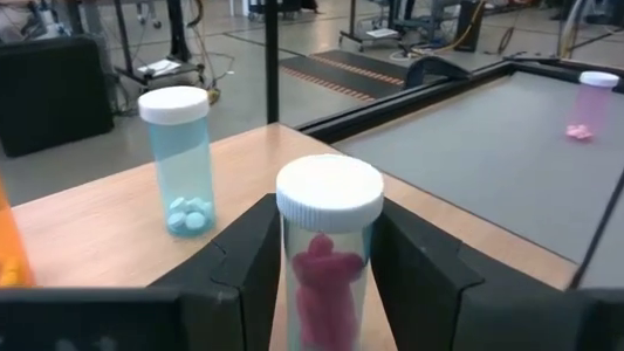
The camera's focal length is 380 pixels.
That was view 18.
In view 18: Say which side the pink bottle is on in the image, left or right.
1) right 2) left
1
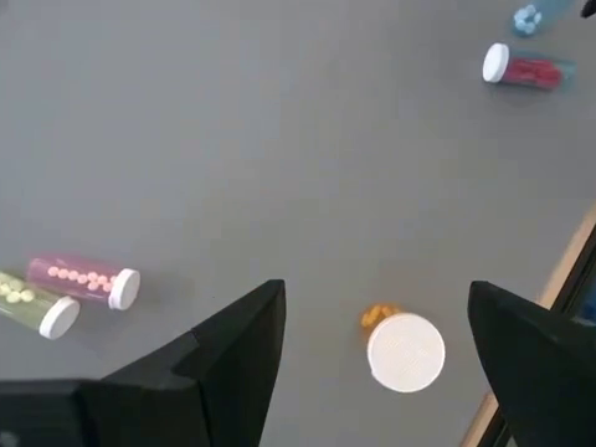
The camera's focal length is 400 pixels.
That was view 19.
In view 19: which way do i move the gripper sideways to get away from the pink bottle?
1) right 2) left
1
